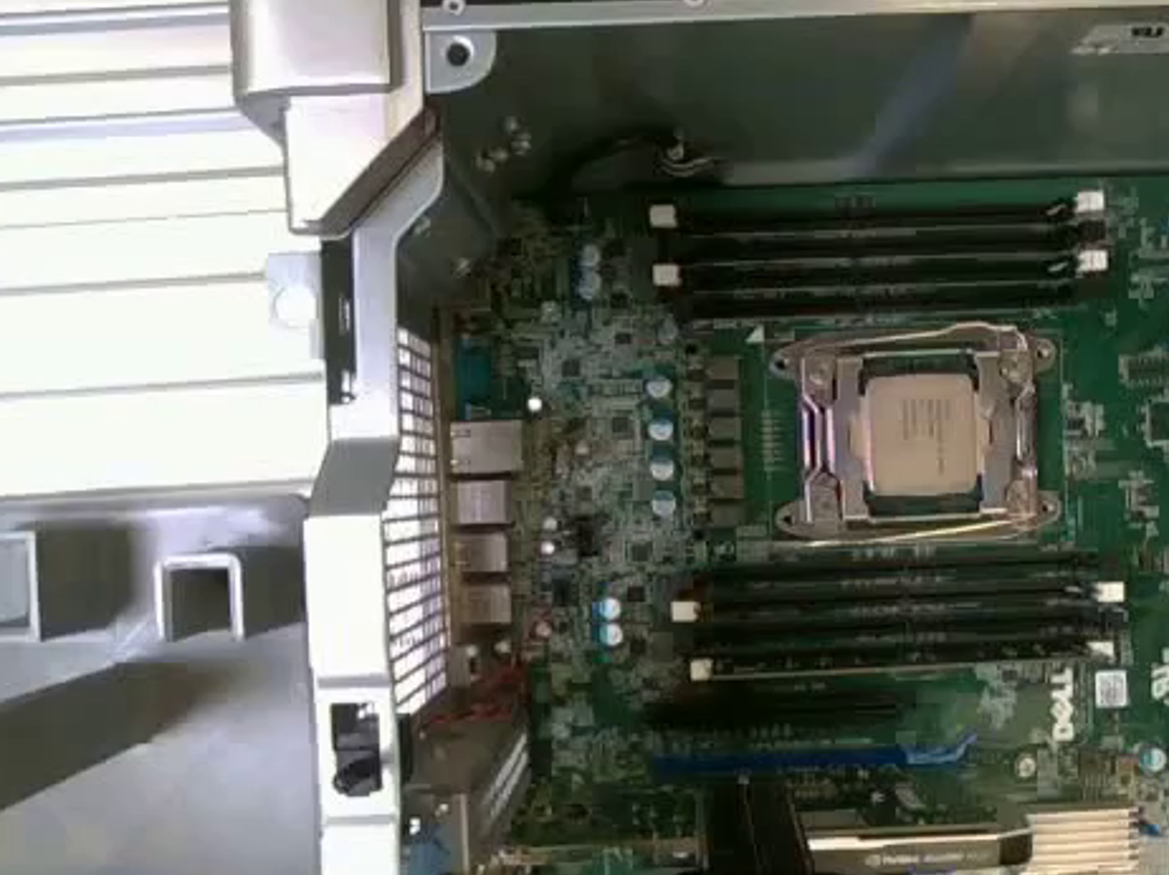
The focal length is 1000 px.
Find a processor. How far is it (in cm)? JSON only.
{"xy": [924, 431], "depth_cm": 35.0}
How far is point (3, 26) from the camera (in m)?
0.377
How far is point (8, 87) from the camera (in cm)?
37.8
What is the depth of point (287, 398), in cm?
37.9
